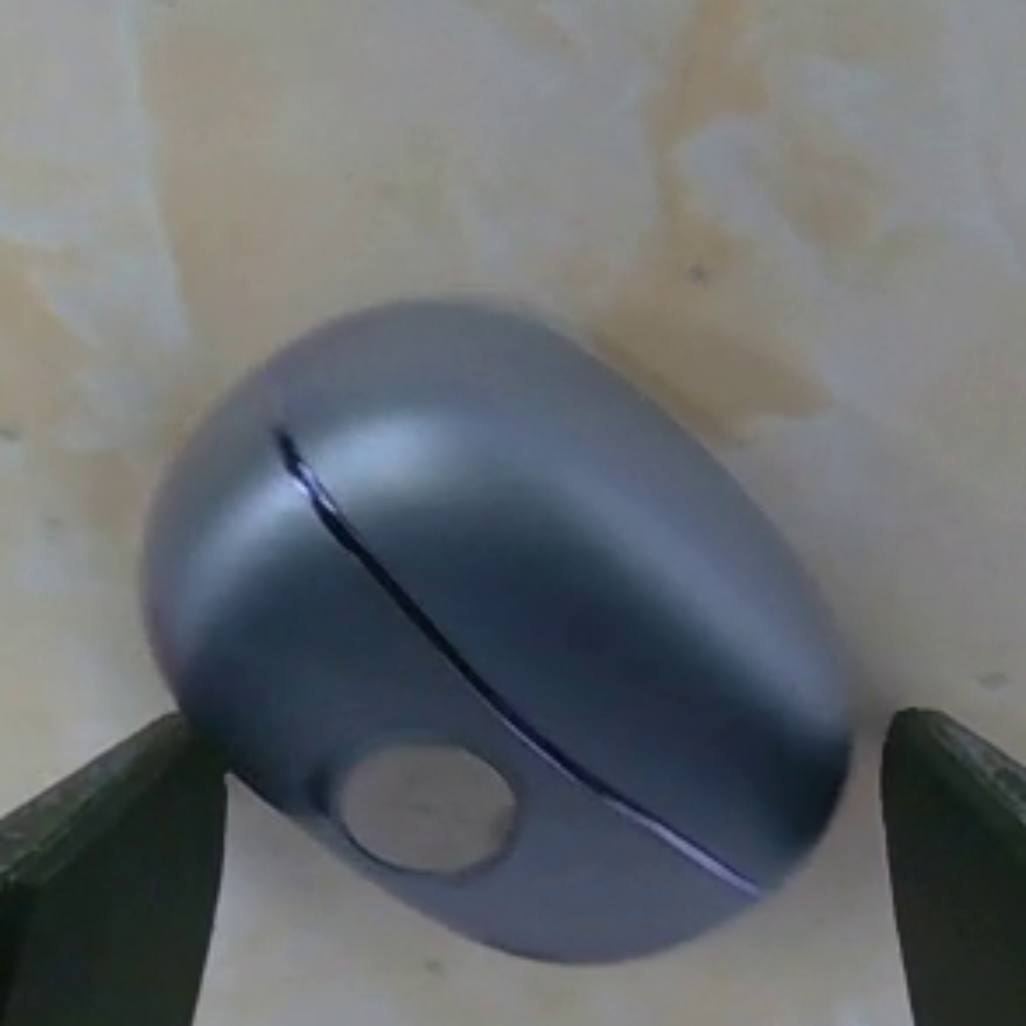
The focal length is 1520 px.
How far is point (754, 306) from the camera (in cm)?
12.9
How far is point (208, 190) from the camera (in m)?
0.12
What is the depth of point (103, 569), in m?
0.14
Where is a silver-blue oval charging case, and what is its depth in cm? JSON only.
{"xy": [498, 653], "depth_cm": 11.6}
